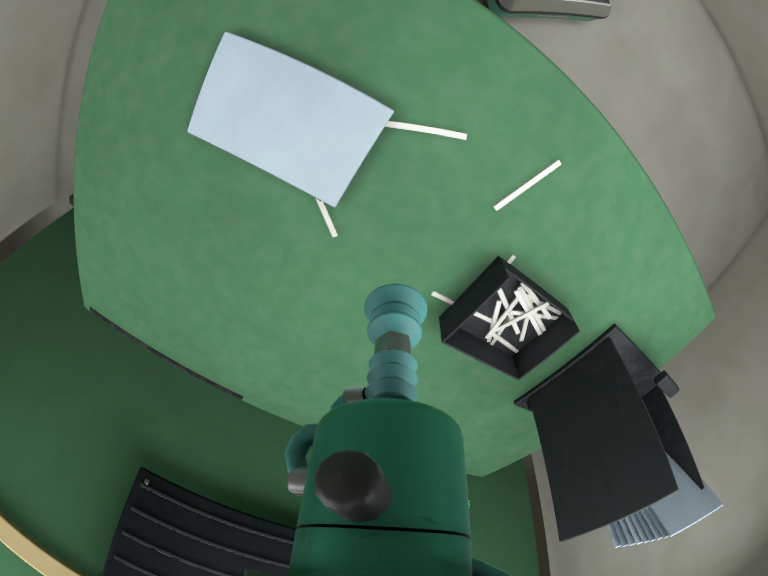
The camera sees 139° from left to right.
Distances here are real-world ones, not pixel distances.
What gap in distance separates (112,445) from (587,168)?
6.115ft

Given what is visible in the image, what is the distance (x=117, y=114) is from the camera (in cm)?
48.2

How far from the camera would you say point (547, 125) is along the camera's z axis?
19.34 inches

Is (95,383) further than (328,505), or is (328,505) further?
(95,383)

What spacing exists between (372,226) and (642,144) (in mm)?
1500

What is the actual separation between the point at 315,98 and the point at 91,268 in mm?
970

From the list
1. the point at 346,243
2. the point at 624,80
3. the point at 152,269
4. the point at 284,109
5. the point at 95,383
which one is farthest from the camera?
the point at 95,383

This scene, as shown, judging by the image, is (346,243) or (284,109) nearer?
(284,109)

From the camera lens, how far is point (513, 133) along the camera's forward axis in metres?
0.51

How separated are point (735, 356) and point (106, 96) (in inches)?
127.87

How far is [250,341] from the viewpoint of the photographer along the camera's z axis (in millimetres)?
888

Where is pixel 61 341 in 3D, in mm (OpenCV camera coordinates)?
(-1592, 264, 970)

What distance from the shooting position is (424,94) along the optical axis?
48.4 cm

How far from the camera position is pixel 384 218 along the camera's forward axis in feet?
2.09

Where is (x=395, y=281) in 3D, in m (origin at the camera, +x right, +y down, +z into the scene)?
(0.026, -0.015, 0.727)

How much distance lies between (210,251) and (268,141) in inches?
13.21

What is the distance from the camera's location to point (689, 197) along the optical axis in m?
1.19

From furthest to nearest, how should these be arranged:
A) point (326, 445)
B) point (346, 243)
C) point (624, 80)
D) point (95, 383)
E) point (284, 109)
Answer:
point (95, 383) > point (624, 80) > point (346, 243) > point (284, 109) > point (326, 445)

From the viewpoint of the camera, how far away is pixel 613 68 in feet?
2.99

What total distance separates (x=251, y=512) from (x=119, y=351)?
3.289 ft

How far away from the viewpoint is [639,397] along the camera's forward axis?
23.33 inches

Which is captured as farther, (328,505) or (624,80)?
(624,80)

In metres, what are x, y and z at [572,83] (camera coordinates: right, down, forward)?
(0.353, -0.383, 0.435)
